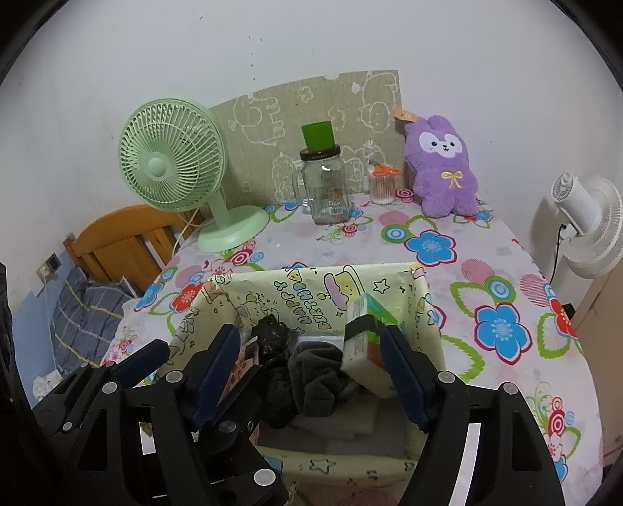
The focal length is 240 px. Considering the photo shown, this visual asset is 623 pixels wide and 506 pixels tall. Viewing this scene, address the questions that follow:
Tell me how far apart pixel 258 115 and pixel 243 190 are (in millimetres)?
200

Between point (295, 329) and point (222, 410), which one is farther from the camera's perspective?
point (295, 329)

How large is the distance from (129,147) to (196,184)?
15.6cm

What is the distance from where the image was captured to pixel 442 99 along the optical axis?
1.211 feet

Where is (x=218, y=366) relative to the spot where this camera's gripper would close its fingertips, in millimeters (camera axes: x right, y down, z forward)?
(-38, 3, -44)

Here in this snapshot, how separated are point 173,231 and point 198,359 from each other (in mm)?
723

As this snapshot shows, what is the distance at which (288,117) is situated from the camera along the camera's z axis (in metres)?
0.453

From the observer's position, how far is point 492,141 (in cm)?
39.4

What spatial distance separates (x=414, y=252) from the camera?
13.31 inches

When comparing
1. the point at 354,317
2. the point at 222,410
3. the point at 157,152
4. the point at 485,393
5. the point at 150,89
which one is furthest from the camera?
the point at 150,89

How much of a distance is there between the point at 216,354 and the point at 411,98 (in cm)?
55.8

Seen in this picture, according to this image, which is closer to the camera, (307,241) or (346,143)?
(307,241)

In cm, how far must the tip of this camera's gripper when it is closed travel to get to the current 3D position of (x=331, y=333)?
11.2

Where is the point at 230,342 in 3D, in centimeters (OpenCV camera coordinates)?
(-3.6, 3.4, 10.1)

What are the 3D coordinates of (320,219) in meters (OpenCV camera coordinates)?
(0.021, -0.088, 0.444)

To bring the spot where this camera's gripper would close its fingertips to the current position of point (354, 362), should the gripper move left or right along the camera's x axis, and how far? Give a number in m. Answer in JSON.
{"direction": "right", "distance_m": 0.028}

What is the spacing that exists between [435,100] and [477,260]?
364 mm

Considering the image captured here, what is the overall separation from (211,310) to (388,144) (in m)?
0.484

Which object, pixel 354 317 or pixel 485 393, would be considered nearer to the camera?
pixel 485 393

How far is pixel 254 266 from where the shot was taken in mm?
400

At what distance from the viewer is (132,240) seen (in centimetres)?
69.1

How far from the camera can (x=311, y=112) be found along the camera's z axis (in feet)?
1.449

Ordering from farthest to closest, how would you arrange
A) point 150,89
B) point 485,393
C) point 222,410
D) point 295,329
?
1. point 150,89
2. point 295,329
3. point 222,410
4. point 485,393

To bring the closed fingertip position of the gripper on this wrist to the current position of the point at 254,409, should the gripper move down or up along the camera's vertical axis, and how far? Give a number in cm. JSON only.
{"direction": "down", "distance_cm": 2.7}

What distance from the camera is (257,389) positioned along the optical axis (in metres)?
0.109

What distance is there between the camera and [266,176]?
21.72 inches

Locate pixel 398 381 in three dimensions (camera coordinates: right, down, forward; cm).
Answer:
(3.7, 4.7, 8.6)
